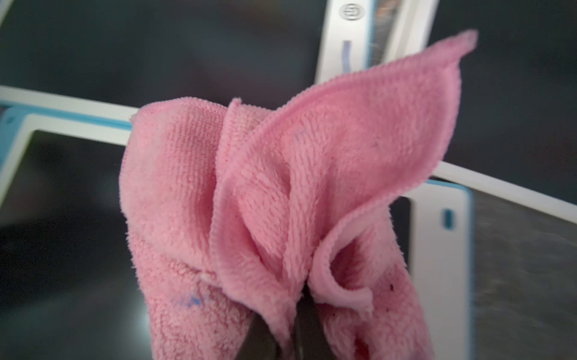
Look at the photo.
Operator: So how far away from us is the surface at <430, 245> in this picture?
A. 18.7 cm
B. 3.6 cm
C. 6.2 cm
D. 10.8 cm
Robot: D
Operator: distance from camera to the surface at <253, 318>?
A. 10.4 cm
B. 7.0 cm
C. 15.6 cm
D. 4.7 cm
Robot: B
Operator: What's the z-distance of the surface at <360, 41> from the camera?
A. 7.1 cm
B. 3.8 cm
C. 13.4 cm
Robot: C
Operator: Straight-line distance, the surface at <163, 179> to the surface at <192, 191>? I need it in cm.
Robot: 1.5 cm
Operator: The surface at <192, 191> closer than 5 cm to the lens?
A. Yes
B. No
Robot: B
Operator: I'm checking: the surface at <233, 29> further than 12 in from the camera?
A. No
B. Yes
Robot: A
